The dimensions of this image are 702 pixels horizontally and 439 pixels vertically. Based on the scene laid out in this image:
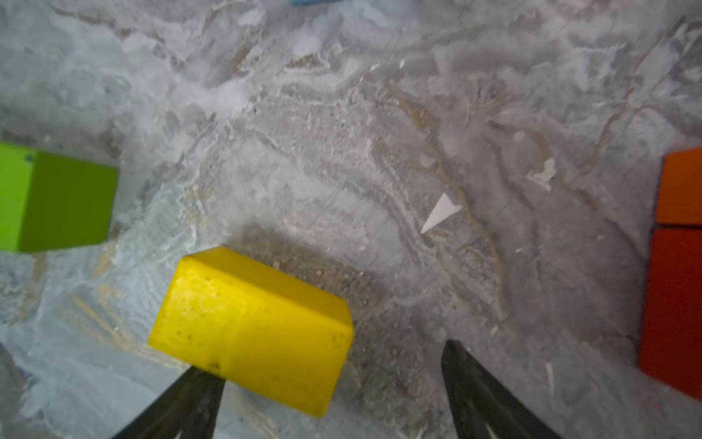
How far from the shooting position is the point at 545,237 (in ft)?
0.353

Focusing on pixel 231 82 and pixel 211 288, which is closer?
pixel 211 288

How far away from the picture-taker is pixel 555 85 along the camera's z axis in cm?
10.8

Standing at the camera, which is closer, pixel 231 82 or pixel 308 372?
pixel 308 372

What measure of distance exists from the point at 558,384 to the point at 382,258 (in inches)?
3.70

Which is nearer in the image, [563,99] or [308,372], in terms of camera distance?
[308,372]

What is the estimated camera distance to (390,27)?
105 millimetres

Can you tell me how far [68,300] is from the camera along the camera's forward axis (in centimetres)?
10.0

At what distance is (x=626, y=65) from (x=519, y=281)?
10.2 centimetres

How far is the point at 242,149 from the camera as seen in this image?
4.03 inches

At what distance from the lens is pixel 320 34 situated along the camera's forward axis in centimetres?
10.4

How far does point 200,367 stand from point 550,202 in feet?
0.480

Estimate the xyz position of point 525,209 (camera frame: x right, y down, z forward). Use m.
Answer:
(0.083, -0.003, 0.107)

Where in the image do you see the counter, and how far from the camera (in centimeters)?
(342, 132), 10.4 centimeters

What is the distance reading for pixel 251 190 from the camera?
0.336 feet

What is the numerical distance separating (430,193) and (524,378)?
8.6 centimetres

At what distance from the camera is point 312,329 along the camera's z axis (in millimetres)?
72

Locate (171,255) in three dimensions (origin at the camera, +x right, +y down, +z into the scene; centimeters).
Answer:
(-6.8, 1.5, 10.1)
